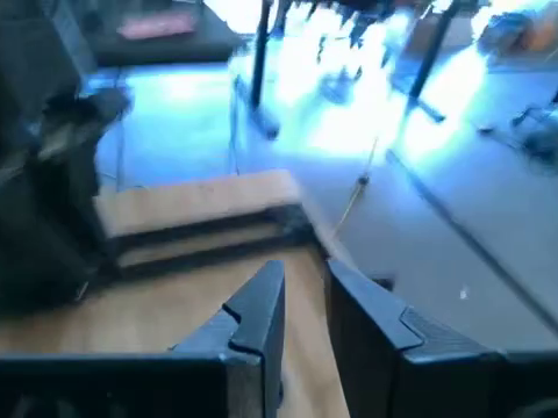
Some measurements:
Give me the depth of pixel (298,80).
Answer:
3.10 m
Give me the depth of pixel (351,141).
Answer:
2.52 m
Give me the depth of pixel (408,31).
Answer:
3.49 m
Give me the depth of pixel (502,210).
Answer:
2.20 m
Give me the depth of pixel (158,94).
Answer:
2.66 m
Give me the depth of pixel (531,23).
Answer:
4.16 m
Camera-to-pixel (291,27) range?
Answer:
3.56 m
